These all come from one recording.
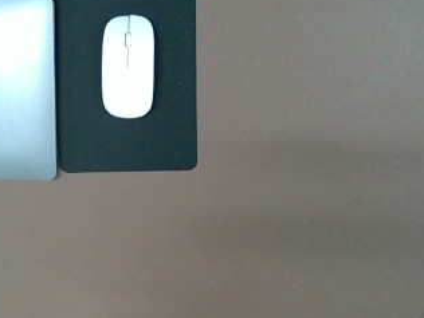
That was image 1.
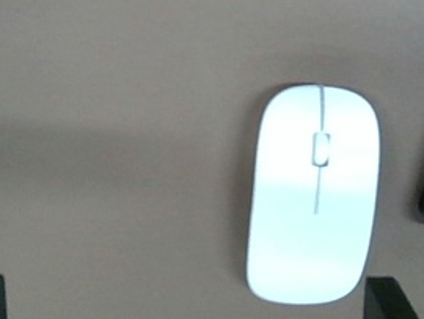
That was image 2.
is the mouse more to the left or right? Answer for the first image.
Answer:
left
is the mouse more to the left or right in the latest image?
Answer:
right
